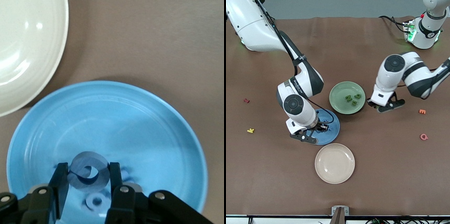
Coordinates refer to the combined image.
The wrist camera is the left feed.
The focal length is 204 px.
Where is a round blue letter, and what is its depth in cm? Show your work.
Position in the image: (88, 171)
Edge pixels: (81, 190), (99, 154)
Size in the image = √((99 − 81)² + (190 − 154)²) = 40 px
True size ≈ 2.9 cm
Depth = focal length × true size ÷ size in the image = 204 × 2.9 ÷ 40 = 14.8 cm
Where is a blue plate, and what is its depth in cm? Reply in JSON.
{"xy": [153, 131], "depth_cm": 20.9}
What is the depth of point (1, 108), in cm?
20.7
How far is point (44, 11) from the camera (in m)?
0.198
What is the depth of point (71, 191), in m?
0.231
